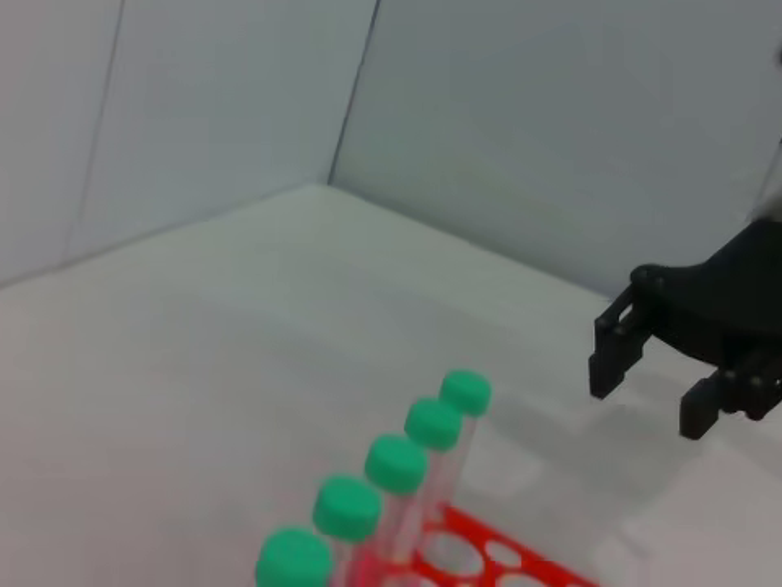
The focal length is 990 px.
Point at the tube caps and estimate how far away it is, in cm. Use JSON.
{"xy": [398, 463], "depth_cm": 33.3}
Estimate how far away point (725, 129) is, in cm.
85.4
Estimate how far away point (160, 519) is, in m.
0.447
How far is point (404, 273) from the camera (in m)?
0.825
